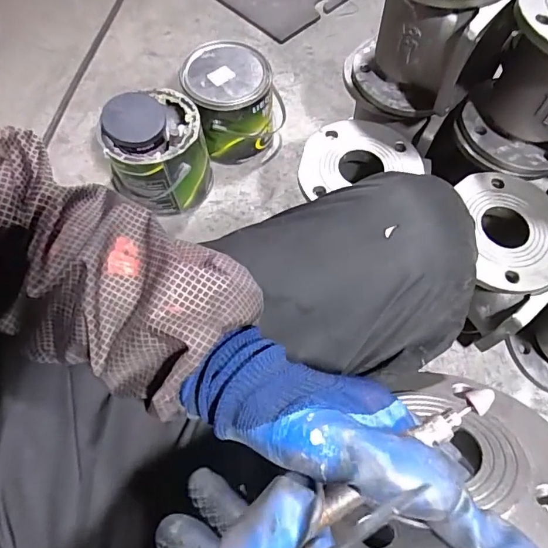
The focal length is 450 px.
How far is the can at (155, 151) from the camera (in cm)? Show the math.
Edge pixels: (159, 89), (159, 215)
True size ≈ 21.3 cm
Size in the image = 215 − 89 = 126 px
Depth = focal length × true size ÷ size in the image = 450 × 21.3 ÷ 126 = 76.1 cm
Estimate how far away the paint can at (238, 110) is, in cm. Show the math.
Edge pixels: (209, 42), (257, 155)
True size ≈ 22.5 cm
Size in the image = √((257 − 209)² + (155 − 42)²) = 123 px
Depth = focal length × true size ÷ size in the image = 450 × 22.5 ÷ 123 = 82.3 cm
